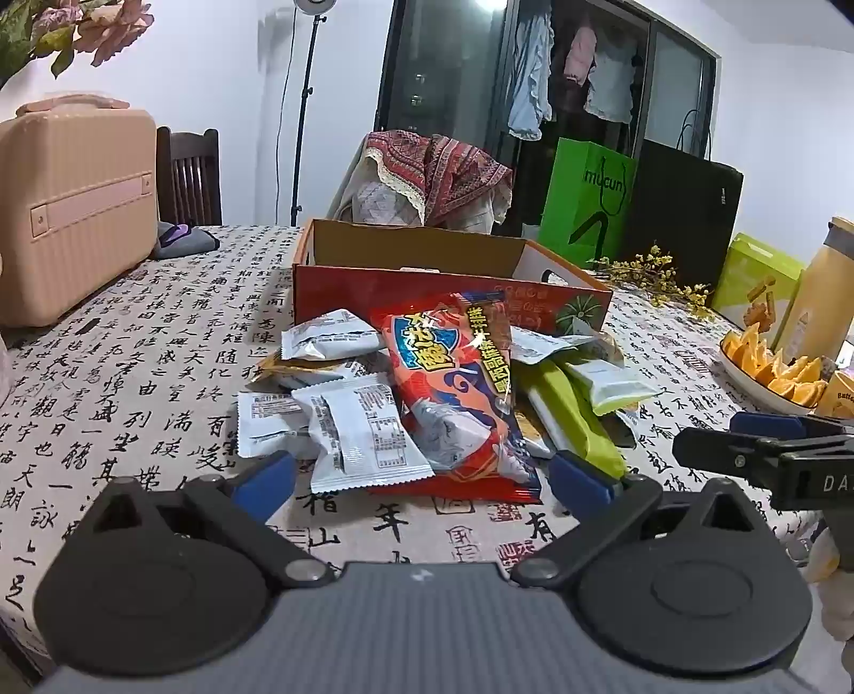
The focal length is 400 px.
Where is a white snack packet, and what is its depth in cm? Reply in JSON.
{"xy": [339, 333], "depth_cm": 27.3}
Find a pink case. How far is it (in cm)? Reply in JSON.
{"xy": [102, 235], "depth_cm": 35.5}
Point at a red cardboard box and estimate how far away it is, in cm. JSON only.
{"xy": [467, 263], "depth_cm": 58.5}
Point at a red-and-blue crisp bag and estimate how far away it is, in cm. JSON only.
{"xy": [449, 343], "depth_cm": 27.4}
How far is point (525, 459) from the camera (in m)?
0.225
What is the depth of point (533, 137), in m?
2.430
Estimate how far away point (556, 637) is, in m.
0.044
